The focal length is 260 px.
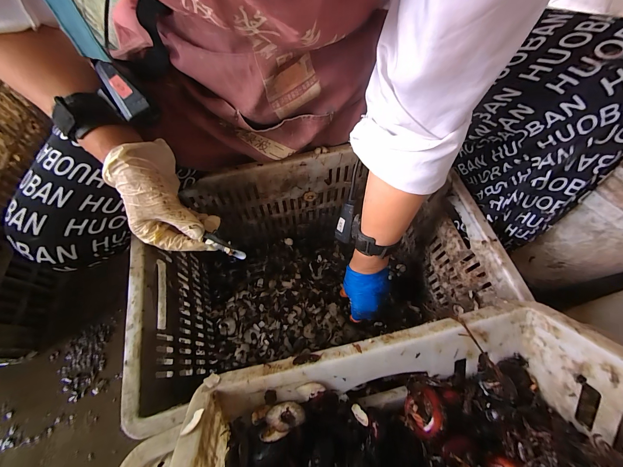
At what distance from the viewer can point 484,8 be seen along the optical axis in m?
0.149

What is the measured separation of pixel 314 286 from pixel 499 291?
12.79 inches

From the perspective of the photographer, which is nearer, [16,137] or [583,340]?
[583,340]

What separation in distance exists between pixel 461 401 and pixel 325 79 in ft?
1.208

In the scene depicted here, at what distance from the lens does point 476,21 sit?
15.4 cm

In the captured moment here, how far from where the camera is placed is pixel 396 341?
0.247 m

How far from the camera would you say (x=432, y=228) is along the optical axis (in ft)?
1.532

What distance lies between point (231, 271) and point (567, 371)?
54.8 centimetres

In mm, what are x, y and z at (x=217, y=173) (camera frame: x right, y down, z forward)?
(-143, -91, 401)

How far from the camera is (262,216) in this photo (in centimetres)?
51.0

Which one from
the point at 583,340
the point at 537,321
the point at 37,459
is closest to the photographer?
the point at 583,340

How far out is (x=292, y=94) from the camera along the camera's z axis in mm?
319

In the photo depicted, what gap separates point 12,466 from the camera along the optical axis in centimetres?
45.4

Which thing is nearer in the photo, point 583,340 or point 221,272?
point 583,340

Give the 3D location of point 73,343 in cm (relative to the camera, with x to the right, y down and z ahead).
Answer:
(-48.6, 22.4, 53.9)

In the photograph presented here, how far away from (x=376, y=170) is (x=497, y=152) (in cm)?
18.0

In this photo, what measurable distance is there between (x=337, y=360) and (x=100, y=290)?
1.960ft

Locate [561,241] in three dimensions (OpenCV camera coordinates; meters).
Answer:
(0.411, 0.013, 0.436)

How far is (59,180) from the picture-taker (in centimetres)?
29.4

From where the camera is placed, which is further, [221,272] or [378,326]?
[221,272]

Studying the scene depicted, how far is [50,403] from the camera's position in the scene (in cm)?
50.2

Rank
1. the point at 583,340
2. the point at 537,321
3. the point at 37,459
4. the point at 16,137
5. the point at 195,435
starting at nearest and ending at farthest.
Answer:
the point at 195,435
the point at 583,340
the point at 537,321
the point at 37,459
the point at 16,137

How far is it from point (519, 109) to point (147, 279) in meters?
0.484
